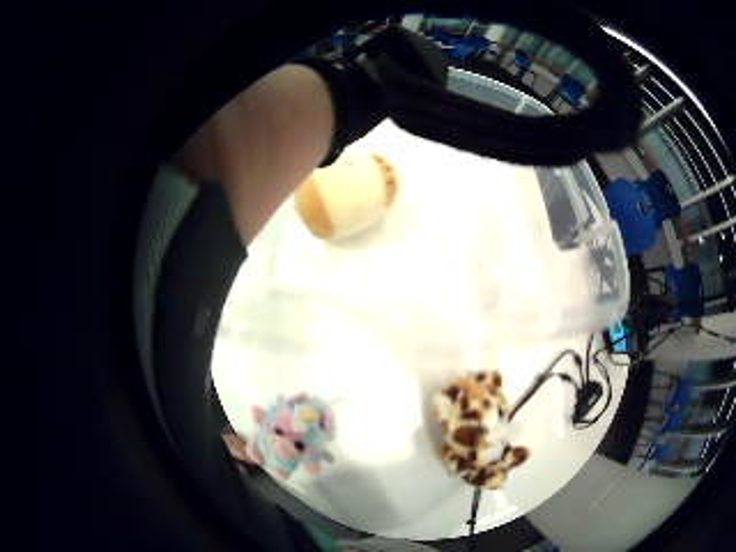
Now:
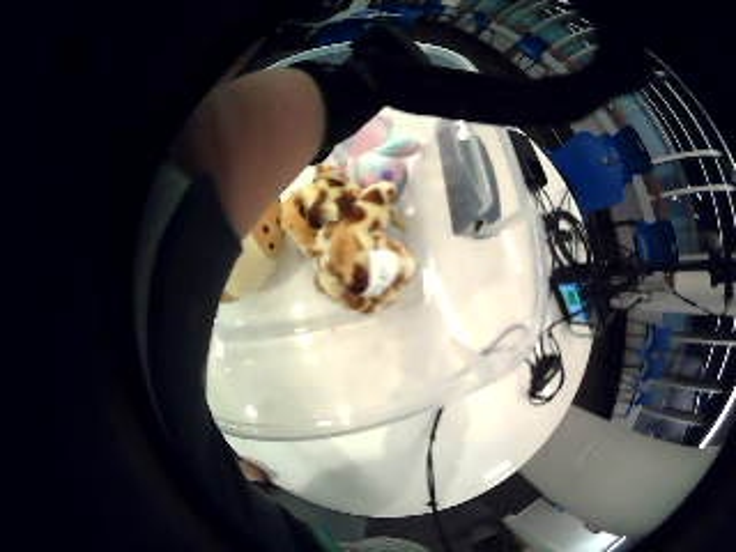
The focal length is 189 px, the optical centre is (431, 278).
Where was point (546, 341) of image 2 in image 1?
[591, 368]
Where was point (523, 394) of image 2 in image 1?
[568, 419]
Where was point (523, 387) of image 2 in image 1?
[568, 412]
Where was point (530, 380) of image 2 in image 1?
[574, 406]
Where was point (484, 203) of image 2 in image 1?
[576, 221]
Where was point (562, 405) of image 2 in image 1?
[595, 439]
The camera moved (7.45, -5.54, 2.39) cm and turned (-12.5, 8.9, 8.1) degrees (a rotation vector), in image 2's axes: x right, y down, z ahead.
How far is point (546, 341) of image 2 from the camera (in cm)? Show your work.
Same point in image 1: (591, 368)
Lens distortion: too large to triangulate
Depth by eye ≈ 33.3 cm
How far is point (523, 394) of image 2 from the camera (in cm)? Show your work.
Same point in image 1: (568, 419)
Lens distortion: too large to triangulate
Depth by eye ≈ 30.9 cm
